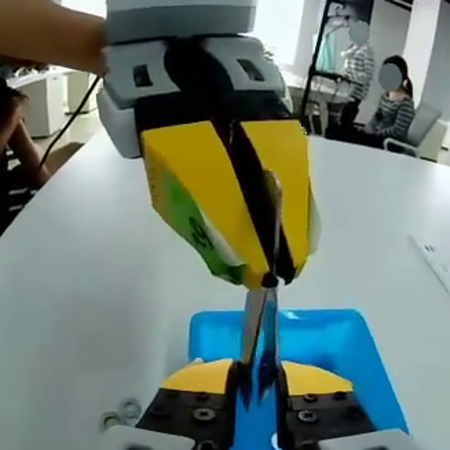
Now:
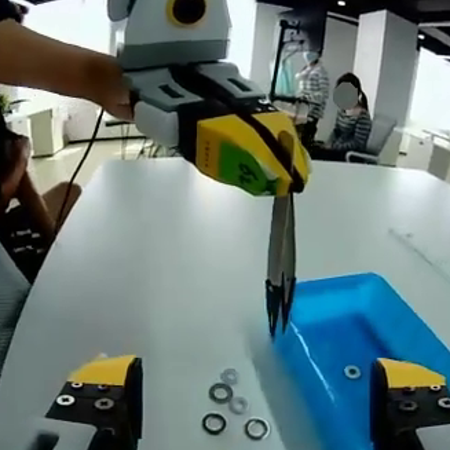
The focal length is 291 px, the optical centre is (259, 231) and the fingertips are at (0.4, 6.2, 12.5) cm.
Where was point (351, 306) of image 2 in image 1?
[320, 347]
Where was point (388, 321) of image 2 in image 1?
[361, 380]
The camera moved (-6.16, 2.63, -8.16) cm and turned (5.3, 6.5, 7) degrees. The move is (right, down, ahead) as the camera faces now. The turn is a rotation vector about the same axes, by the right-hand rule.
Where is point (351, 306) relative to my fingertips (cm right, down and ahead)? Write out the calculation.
Same point in image 1: (320, 347)
Lens distortion: large, but it mostly cancels out here
Without the rotation = (320, 347) rotated by (-5.3, -6.5, -7) degrees = (304, 370)
Parallax in y = 370 - 306 = 64 px
Pixels from centre = 370 - 231 = 139 px
Depth = (focal length × move down - pixels from centre × move ahead) / parallax = (291 × 2.63 - 139 × (-8.16)) / 64 = (765.33 - (-1134.24)) / 64 = 1899.57 / 64 = 29.7 cm
Right of the camera ≈ 10.0 cm
Down from the camera ≈ 8.0 cm
Offset = (right, down, depth) - fingertips = (10.0, 8.0, 29.7) - (0.4, 6.2, 12.5) = (9.6, 1.8, 17.2) cm
If I closed now, would that point be between the fingertips? no
